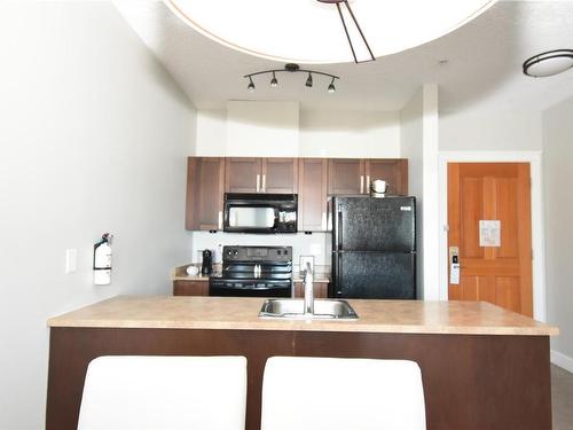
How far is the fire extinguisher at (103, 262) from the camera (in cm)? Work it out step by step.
Edges: (103, 233), (102, 285)
True size ≈ 27.0 cm
Apparent size = sqrt((103 - 102)^2 + (285 - 233)^2) = 52 px
Focal length ≈ 360 px
Distance from the camera = focal length * true size / apparent size = 360 * 27.0 / 52 = 186.9 cm
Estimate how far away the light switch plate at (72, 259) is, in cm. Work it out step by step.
Edges: (71, 248), (70, 272)
True size ≈ 11.1 cm
Apparent size = sqrt((71 - 70)^2 + (272 - 248)^2) = 24 px
Distance from the camera = focal length * true size / apparent size = 360 * 11.1 / 24 = 166.5 cm
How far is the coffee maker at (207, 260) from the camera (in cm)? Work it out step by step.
Edges: (207, 248), (206, 275)
True size ≈ 25.8 cm
Apparent size = sqrt((207 - 206)^2 + (275 - 248)^2) = 27 px
Distance from the camera = focal length * true size / apparent size = 360 * 25.8 / 27 = 344.0 cm
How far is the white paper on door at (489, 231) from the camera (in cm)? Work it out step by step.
Edges: (489, 220), (489, 247)
True size ≈ 27.8 cm
Apparent size = 247 - 220 = 27 px
Distance from the camera = focal length * true size / apparent size = 360 * 27.8 / 27 = 370.7 cm
